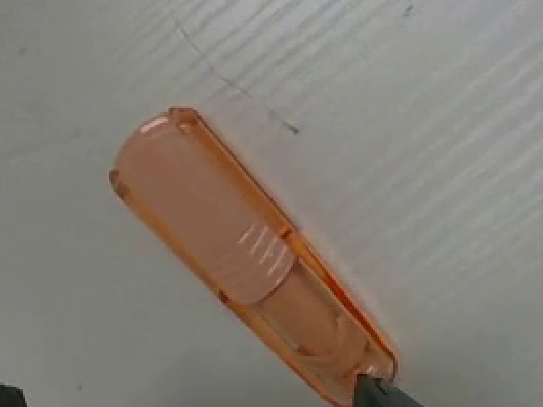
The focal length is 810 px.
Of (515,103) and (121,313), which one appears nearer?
(515,103)

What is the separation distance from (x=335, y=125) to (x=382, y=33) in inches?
0.90

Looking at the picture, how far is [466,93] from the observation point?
18.7cm

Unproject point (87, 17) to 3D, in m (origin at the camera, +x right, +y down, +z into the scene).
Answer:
(-0.045, -0.045, 0.201)

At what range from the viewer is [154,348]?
0.21m

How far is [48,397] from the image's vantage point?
214mm

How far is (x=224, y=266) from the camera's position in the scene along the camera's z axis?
0.19m

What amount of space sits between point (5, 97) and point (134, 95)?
0.04 m

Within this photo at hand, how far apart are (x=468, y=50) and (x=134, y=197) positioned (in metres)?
0.08

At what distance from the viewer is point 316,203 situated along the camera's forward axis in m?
0.20

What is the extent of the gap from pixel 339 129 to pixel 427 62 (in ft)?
0.08

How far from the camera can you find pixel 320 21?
0.628ft

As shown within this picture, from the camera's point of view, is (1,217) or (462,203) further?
(1,217)

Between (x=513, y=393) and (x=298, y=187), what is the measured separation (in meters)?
0.07

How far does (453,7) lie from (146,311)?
0.10 m

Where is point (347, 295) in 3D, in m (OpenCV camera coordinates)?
(0.018, 0.022, 0.194)

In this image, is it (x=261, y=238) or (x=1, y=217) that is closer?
(x=261, y=238)

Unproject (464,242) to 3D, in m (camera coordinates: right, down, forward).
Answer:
(0.044, 0.009, 0.191)

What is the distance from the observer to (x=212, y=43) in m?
0.20

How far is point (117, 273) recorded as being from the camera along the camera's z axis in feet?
0.68

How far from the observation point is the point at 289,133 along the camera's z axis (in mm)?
195
